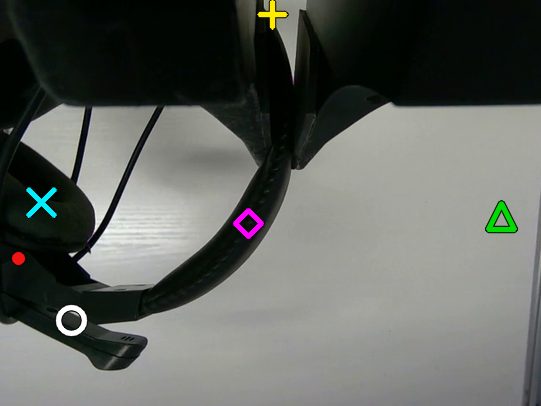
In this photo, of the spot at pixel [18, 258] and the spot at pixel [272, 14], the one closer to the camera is the spot at pixel [18, 258].
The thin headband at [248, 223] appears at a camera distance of 11.6 centimeters.
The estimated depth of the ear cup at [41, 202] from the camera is 13.5 centimeters.
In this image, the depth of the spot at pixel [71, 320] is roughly 12.9 centimeters.
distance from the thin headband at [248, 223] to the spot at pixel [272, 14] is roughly 28.0 centimeters
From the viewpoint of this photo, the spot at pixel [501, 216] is 39.9 centimeters away.
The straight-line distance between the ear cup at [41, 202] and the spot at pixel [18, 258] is 2.3 centimeters.
